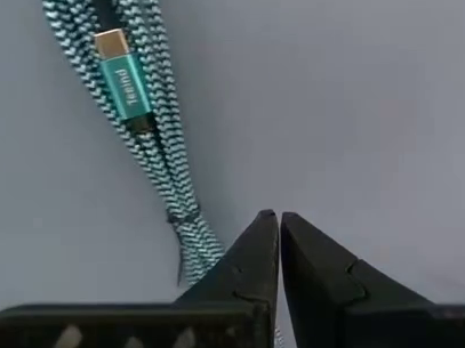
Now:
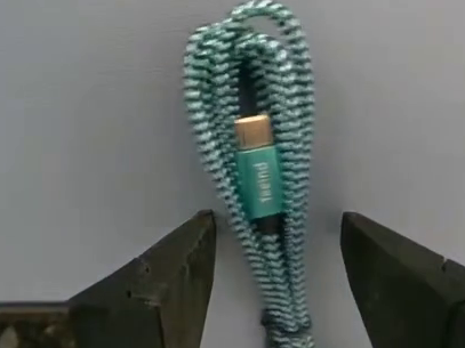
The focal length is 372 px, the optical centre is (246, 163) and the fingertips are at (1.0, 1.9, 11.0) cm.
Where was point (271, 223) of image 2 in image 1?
[141, 123]
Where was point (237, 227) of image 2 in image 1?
[117, 130]
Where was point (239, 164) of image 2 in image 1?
[104, 72]
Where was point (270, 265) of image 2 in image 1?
[150, 161]
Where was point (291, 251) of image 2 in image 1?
[165, 146]
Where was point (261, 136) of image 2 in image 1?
[117, 47]
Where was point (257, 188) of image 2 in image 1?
[122, 92]
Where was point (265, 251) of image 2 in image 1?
[143, 149]
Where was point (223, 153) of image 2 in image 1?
[88, 61]
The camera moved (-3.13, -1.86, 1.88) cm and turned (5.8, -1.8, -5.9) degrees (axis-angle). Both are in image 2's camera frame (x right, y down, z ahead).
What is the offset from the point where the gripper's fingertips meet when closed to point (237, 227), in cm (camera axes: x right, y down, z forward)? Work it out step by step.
Same point in image 1: (117, 130)
Lens distortion: small
With the camera's turn undone = (117, 130) rotated by (-5.8, 1.8, 5.9) degrees = (133, 156)
Disparity in x = 133 − 237 = -104 px
Pixels from centre = 133 − 246 = -113 px
Depth = (focal length × move right − pixels from centre × move ahead) / disparity = (372 × (-3.13) − (-113) × 1.88) / (-104) = (-1164.36 − (-212.44)) / (-104) = -951.92 / (-104) = 9.2 cm
Right of the camera = (x − centre x) × depth / focal length = (237 − 246) × 9.2 / 372 = -0.2 cm
Down from the camera = (y − centre y) × depth / focal length = (227 − 163) × 9.2 / 372 = 1.6 cm
Offset = (right, down, depth) − fingertips = (-0.2, 1.6, 9.2) − (1.0, 1.9, 11.0) = (-1.2, -0.3, -1.8) cm
Is that point where the fingertips would close? yes
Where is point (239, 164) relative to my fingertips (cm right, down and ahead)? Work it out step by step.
Same point in image 1: (104, 72)
Lens distortion: small
With the camera's turn undone = (104, 72) rotated by (-5.8, 1.8, 5.9) degrees = (128, 99)
Disparity in x = 128 − 239 = -111 px
Pixels from centre = 128 − 246 = -118 px
Depth = (focal length × move right − pixels from centre × move ahead) / disparity = (372 × (-3.13) − (-118) × 1.88) / (-111) = (-1164.36 − (-221.84)) / (-111) = -942.52 / (-111) = 8.5 cm
Right of the camera = (x − centre x) × depth / focal length = (239 − 246) × 8.5 / 372 = -0.2 cm
Down from the camera = (y − centre y) × depth / focal length = (164 − 163) × 8.5 / 372 = 0.0 cm
Offset = (right, down, depth) − fingertips = (-0.2, 0.0, 8.5) − (1.0, 1.9, 11.0) = (-1.2, -1.9, -2.5) cm
Is that point where the fingertips would close? no
